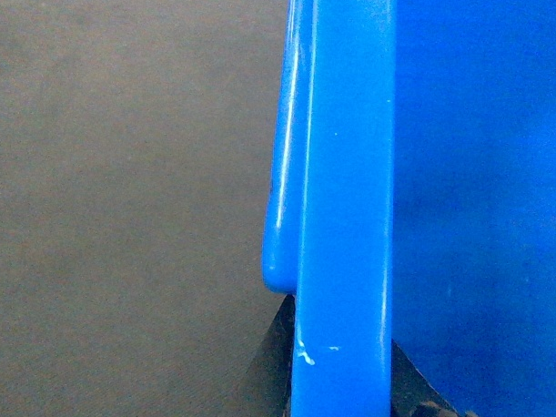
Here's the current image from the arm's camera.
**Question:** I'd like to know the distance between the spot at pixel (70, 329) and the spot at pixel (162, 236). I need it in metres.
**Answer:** Approx. 0.116 metres.

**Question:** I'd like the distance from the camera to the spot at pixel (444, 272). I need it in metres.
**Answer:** Approx. 0.220 metres.

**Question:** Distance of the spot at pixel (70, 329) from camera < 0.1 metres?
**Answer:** Nope.

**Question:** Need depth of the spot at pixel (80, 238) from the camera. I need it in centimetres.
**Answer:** Approx. 37.4 centimetres.

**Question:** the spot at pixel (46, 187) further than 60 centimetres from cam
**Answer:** Nope.

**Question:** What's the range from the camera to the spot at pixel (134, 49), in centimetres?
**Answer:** Approx. 59.7 centimetres.

